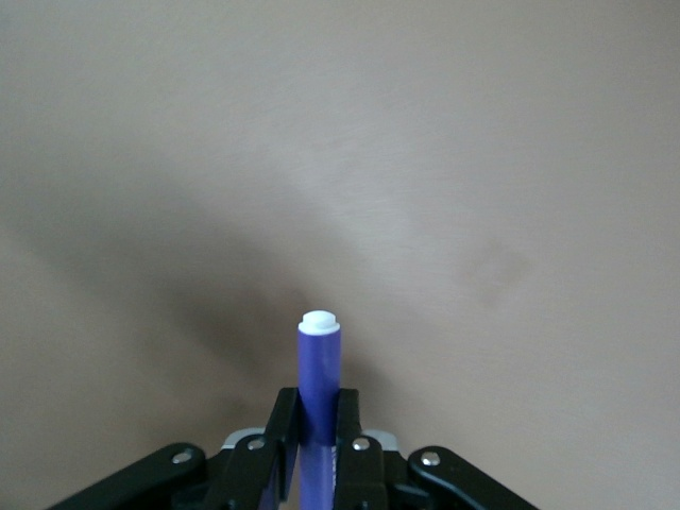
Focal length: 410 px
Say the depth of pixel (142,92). 0.175 metres
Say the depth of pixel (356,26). 0.179 metres
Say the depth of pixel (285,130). 0.181 metres
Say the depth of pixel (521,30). 0.185 metres
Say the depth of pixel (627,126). 0.192 metres
